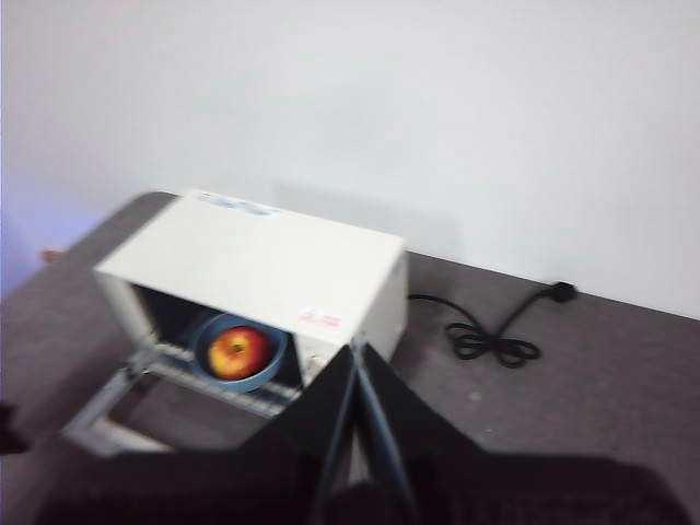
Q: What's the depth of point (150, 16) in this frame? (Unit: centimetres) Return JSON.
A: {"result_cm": 81.7}
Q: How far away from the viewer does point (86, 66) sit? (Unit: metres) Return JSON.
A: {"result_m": 0.939}
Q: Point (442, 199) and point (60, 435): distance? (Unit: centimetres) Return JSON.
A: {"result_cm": 67.7}
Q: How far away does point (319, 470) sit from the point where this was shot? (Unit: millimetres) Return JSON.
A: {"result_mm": 72}
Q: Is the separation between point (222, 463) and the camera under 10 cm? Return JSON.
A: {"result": true}
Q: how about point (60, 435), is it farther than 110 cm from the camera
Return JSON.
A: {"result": false}
